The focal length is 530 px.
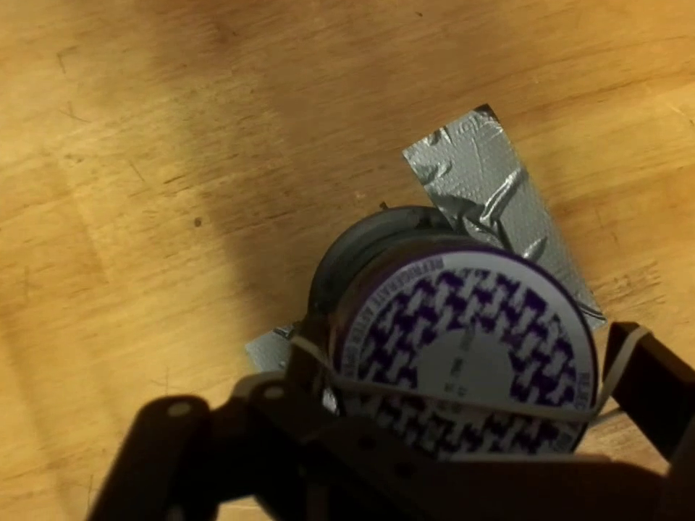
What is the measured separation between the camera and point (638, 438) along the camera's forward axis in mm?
263

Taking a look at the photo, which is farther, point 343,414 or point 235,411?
point 343,414

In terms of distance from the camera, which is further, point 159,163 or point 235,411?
point 159,163

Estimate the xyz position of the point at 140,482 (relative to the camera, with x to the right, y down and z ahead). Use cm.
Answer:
(-3.4, 3.7, 8.9)

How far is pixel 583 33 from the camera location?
0.251m

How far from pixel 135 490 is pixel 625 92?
0.865 ft

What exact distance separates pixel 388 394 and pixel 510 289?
0.148 feet

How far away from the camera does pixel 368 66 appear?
25.6 centimetres

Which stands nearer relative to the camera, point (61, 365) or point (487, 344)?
point (487, 344)

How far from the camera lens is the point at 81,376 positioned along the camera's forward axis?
0.271 metres

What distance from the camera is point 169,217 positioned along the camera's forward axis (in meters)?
0.264

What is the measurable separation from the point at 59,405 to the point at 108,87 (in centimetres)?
16.0

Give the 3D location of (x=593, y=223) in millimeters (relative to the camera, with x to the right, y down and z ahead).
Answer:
(121, -18, 257)

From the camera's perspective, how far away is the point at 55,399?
273 millimetres

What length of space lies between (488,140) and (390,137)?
0.048 m

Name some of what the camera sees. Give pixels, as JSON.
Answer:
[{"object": "thin pale rubber band", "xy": [517, 408]}]

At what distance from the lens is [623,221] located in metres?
0.256

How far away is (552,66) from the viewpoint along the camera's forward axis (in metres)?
0.252
